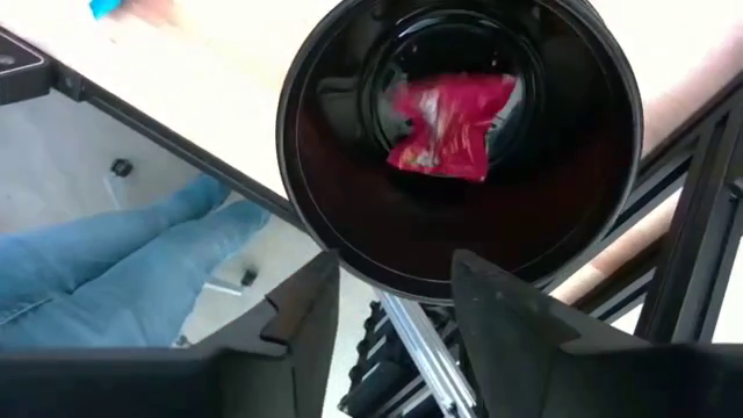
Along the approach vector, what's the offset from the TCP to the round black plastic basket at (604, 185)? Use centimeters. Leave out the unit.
5.5

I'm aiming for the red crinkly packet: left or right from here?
right

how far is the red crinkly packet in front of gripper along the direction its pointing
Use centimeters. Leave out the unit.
15.1

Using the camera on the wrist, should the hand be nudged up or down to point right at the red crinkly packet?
up

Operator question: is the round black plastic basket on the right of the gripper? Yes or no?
yes

